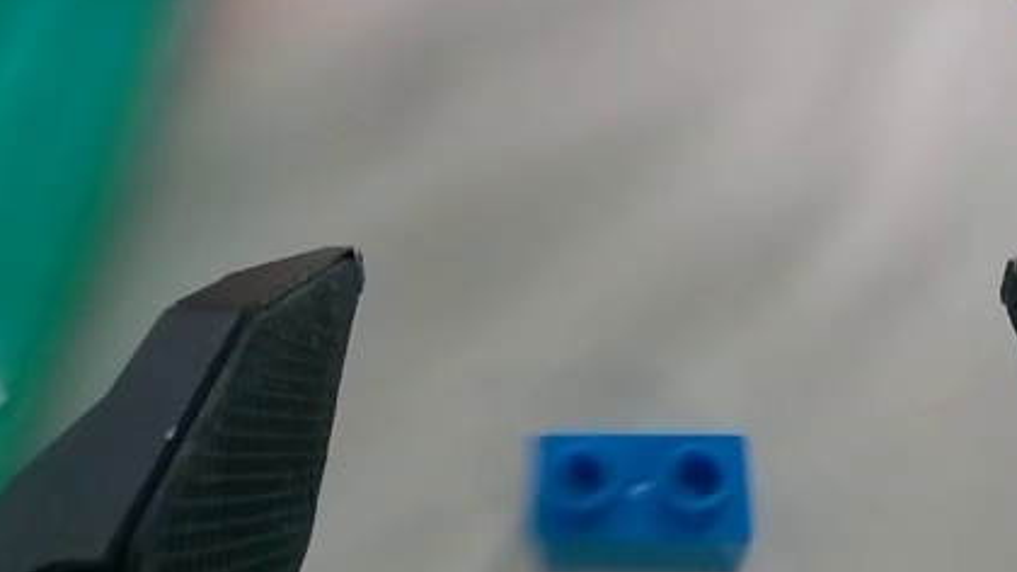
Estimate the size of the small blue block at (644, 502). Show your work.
Physical size ≈ 3.3 cm
Endpoints: (533, 502), (749, 502)
Apparent size = 749 - 533 = 216 px
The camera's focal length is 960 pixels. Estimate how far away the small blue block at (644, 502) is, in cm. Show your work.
Distance from the camera = focal length · physical size / apparent size = 960 · 3.3 / 216 = 14.7 cm
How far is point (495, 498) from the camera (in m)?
0.162
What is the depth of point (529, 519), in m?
0.161
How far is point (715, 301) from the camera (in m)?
0.185
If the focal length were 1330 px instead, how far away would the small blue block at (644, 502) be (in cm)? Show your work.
Distance from the camera = focal length · physical size / apparent size = 1330 · 3.3 / 216 = 20.3 cm
